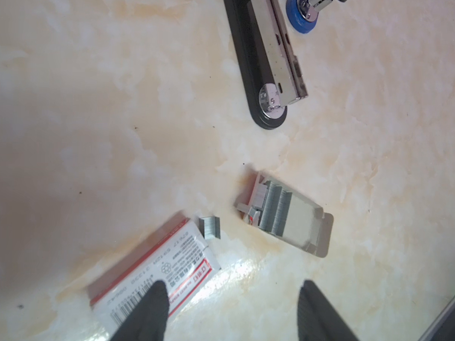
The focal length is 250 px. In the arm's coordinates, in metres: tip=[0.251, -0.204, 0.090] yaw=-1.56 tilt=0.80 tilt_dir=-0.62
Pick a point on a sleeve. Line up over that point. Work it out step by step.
Sleeve: pixel (165, 265)
Where the gripper would land: (168, 256)
Error right in the picture ≈ -0.002 m
Error up in the picture ≈ -0.005 m
Picture right, in the arm's axes = (cos(yaw), sin(yaw)) = (cos(-1.56), sin(-1.56)) = (0.011, -1.000)
Picture up, in the arm's axes = (-sin(yaw), cos(yaw)) = (1.000, 0.011)
Move = error right × picture right + error up × picture up = -0.002 × (0.011, -1.000) + (-0.005) × (1.000, 0.011) = (-0.005, 0.002) m
Goal = tip + move = (0.251, -0.204) + (-0.005, 0.002) = (0.246, -0.202) m
Length of the move = √((-0.005)² + 0.002²) = 0.005 m
Already lined up (within 0.02 m)? 0.005 < 0.02, so yes
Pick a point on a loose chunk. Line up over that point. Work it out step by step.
Loose chunk: pixel (209, 228)
Where the gripper would land: (168, 256)
Error right in the picture ≈ 0.033 m
Error up in the picture ≈ 0.012 m
Picture right, in the arm's axes = (cos(yaw), sin(yaw)) = (cos(-1.56), sin(-1.56)) = (0.011, -1.000)
Picture up, in the arm's axes = (-sin(yaw), cos(yaw)) = (1.000, 0.011)
Move = error right × picture right + error up × picture up = 0.033 × (0.011, -1.000) + 0.012 × (1.000, 0.011) = (0.012, -0.033) m
Goal = tip + move = (0.251, -0.204) + (0.012, -0.033) = (0.263, -0.237) m
Length of the move = √(0.012² + (-0.033)²) = 0.035 m
Already lined up (within 0.02 m)? 0.035 ≥ 0.02, so no
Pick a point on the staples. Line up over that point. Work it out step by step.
Staples: pixel (271, 206)
Where the gripper would land: (168, 256)
Error right in the picture ≈ 0.087 m
Error up in the picture ≈ 0.024 m
Picture right, in the arm's axes = (cos(yaw), sin(yaw)) = (cos(-1.56), sin(-1.56)) = (0.011, -1.000)
Picture up, in the arm's axes = (-sin(yaw), cos(yaw)) = (1.000, 0.011)
Move = error right × picture right + error up × picture up = 0.087 × (0.011, -1.000) + 0.024 × (1.000, 0.011) = (0.025, -0.087) m
Goal = tip + move = (0.251, -0.204) + (0.025, -0.087) = (0.276, -0.291) m
Length of the move = √(0.025² + (-0.087)²) = 0.091 m
Already lined up (within 0.02 m)? 0.091 ≥ 0.02, so no
